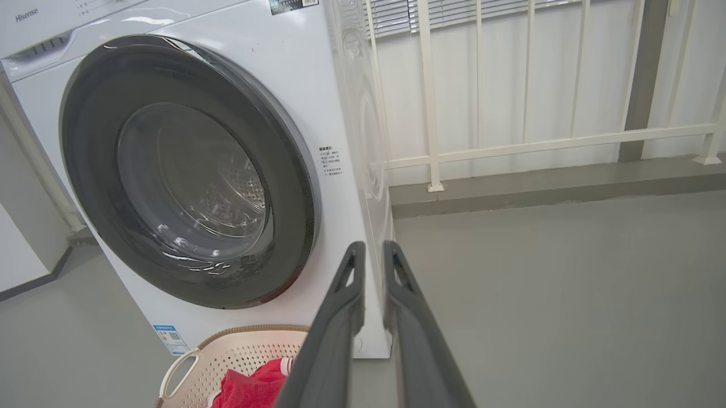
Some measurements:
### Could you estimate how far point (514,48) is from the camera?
125.1 centimetres

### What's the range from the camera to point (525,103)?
126.8 centimetres

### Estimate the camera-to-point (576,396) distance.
49.4 centimetres

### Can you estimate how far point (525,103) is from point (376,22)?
75.0 centimetres

